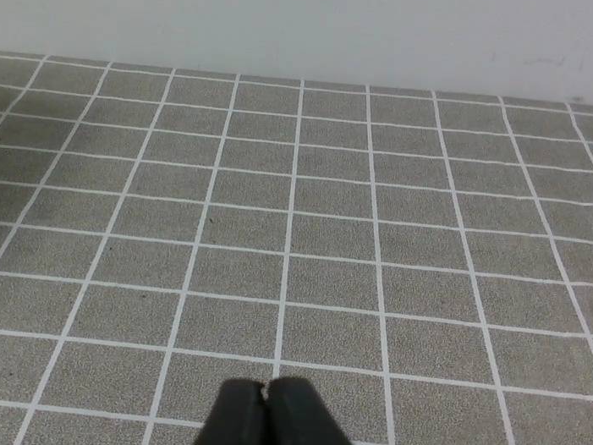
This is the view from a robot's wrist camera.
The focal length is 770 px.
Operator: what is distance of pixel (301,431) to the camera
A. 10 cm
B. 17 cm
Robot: A.
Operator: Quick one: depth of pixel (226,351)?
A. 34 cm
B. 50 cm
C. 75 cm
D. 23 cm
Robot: A.
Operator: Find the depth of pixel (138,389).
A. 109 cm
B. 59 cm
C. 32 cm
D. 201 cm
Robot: C.
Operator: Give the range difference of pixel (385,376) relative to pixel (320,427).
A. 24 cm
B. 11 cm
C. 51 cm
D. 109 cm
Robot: A.
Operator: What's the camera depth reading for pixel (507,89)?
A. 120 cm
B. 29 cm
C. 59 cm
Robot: C.
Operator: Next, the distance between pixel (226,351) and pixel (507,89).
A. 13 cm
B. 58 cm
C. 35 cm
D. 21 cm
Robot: C.
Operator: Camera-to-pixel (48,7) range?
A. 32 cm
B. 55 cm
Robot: B.
